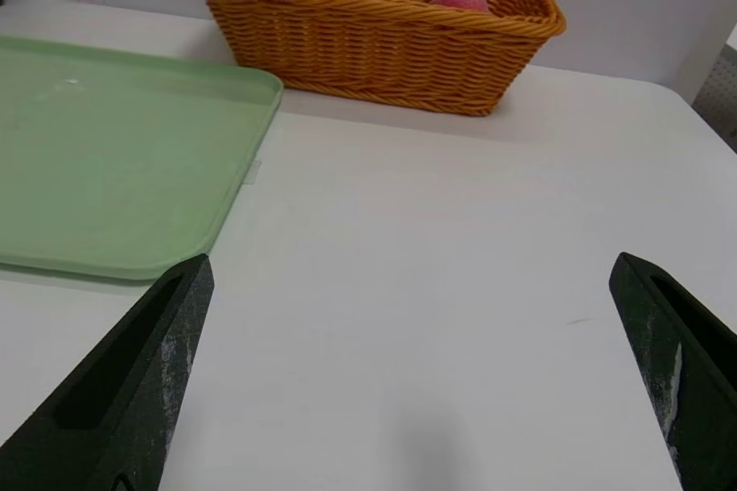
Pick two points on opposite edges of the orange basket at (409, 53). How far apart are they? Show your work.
Real size ≈ 23.9 cm
Opposite edges: (236, 57), (530, 57)
Size in pixels = 530 − 236 = 294 px
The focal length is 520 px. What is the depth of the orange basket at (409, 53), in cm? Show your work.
Distance from the camera = focal length × real size / size in pixels = 520 × 23.9 / 294 = 42.3 cm
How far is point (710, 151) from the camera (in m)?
0.459
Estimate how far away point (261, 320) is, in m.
0.251
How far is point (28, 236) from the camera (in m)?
0.273
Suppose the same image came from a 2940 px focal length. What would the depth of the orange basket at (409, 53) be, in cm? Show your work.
Distance from the camera = focal length × real size / size in pixels = 2940 × 23.9 / 294 = 239.0 cm
